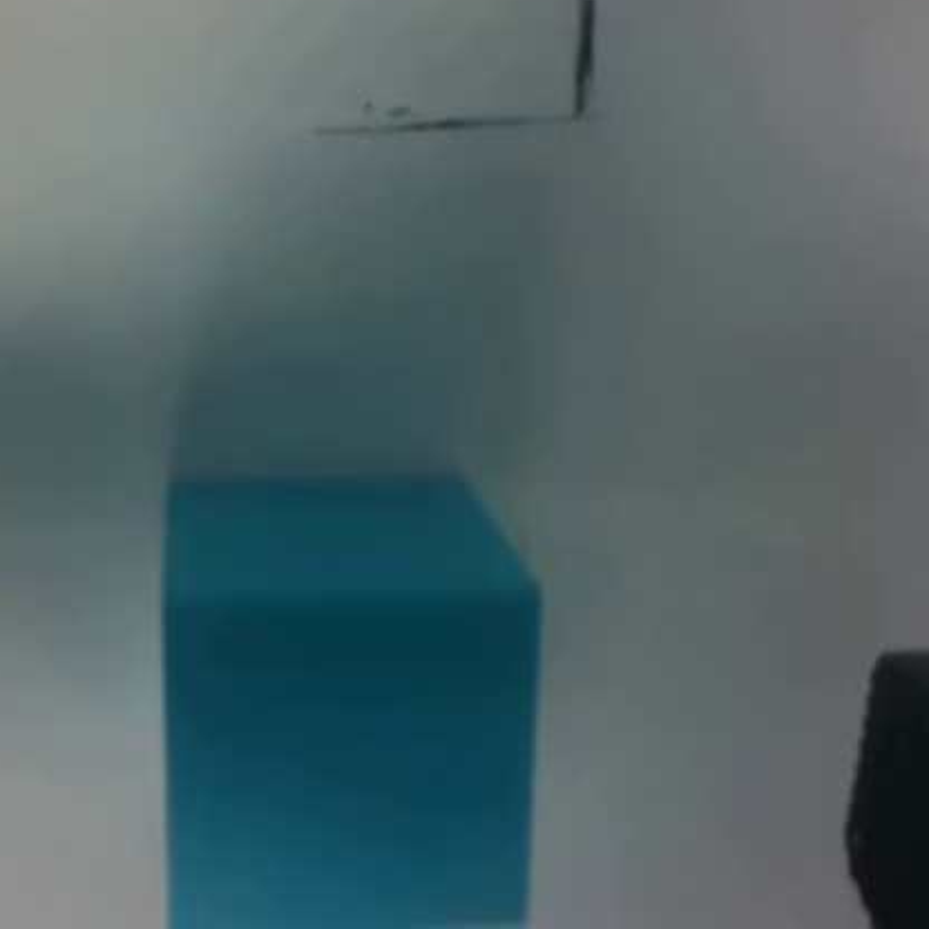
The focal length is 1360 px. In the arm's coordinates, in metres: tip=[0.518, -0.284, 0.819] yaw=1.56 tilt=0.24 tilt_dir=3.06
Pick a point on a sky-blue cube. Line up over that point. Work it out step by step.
Sky-blue cube: at (347, 659)
Spot straight below the gripper: (287, 658)
Offset right in the image ≈ 0.006 m
Offset up in the image ≈ -0.001 m
Image right, in the arm's axes = (cos(yaw), sin(yaw)) = (cos(1.56), sin(1.56)) = (0.011, 1.000)
Image up, in the arm's axes = (-sin(yaw), cos(yaw)) = (-1.000, 0.011)
Move = offset right × image right + offset up × image up = 0.006 × (0.011, 1.000) + (-0.001) × (-1.000, 0.011) = (0.001, 0.006) m
Target = tip + move = (0.518, -0.284) + (0.001, 0.006) = (0.519, -0.278) m
Distance to move = √(0.001² + 0.006²) = 0.006 m
Lined up before moving (within 0.02 m)? 0.006 < 0.02, so yes
